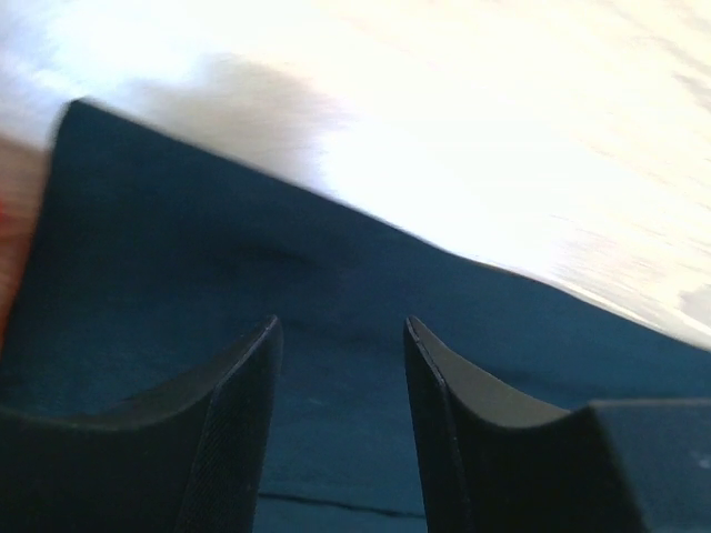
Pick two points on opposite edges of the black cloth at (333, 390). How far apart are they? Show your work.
Actual size: about 14.0 cm
Edges: (293, 495), (397, 229)
Size in the image = sqrt((397 - 293)^2 + (495 - 229)^2) = 286 px
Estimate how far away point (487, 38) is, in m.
0.18
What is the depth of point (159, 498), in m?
0.06
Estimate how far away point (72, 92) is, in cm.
14.2
